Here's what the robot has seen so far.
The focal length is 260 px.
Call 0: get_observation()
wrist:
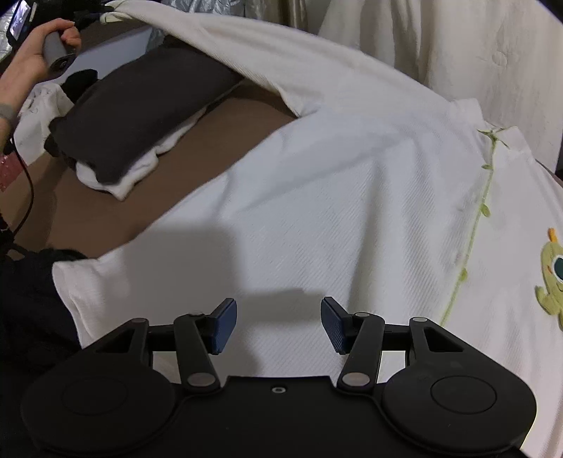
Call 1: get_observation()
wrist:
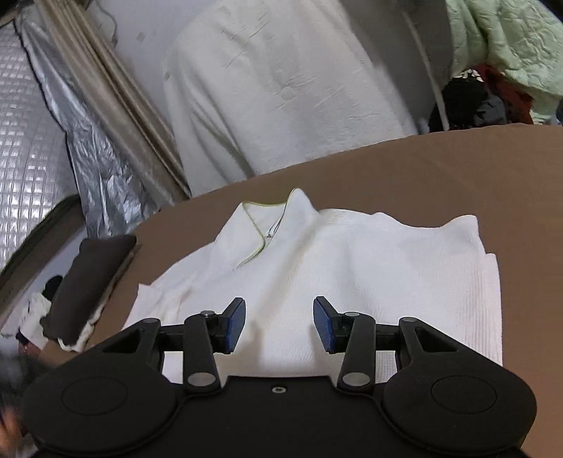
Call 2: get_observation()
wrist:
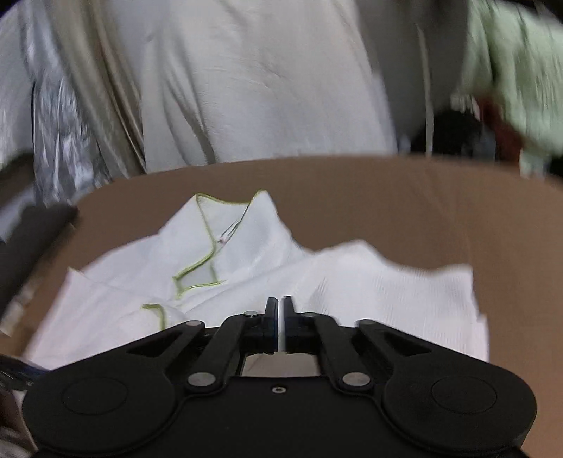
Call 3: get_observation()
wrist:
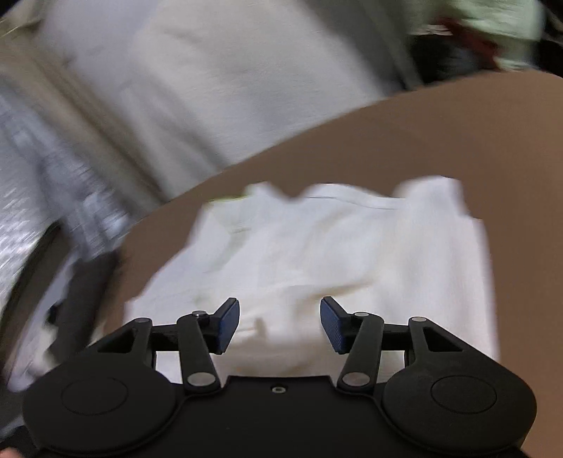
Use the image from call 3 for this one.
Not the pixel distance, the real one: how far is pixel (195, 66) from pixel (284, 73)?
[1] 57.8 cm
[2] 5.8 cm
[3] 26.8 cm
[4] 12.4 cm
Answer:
3
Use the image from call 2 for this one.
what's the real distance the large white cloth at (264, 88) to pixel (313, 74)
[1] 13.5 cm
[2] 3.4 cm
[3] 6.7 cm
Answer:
1
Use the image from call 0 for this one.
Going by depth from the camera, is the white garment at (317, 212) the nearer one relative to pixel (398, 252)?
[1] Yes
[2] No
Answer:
2
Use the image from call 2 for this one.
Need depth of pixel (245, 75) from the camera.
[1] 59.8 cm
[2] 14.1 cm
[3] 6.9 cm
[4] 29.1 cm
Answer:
1
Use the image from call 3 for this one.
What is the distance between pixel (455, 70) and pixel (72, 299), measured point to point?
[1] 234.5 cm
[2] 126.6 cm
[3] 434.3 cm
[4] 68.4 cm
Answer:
2
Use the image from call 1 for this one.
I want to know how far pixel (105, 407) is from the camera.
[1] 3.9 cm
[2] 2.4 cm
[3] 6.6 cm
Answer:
1
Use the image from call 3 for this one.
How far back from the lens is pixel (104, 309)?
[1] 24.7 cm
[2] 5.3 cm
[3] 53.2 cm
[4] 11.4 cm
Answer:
3
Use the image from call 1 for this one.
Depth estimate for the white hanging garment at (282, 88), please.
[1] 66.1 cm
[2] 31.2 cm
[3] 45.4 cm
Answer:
1
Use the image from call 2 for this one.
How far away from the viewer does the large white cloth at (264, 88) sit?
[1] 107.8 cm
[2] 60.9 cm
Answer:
2
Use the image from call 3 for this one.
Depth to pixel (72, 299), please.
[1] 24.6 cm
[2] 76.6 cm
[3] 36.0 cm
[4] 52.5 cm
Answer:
4
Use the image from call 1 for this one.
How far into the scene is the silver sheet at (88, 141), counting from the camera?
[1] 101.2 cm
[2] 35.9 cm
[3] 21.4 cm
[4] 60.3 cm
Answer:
1
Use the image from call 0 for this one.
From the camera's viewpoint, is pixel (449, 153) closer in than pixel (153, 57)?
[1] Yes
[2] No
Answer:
1
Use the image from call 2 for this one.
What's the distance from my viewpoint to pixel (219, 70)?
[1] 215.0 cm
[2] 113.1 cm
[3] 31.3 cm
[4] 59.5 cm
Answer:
4
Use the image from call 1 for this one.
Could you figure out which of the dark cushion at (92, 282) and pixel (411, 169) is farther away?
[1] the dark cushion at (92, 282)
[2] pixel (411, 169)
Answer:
1
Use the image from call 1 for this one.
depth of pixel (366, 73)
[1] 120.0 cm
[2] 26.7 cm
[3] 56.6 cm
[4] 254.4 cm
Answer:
3
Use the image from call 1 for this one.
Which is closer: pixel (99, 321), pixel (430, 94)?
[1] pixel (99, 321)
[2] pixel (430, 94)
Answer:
1
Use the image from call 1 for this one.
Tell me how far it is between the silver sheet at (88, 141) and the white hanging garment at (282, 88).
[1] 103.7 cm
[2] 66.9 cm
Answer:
1
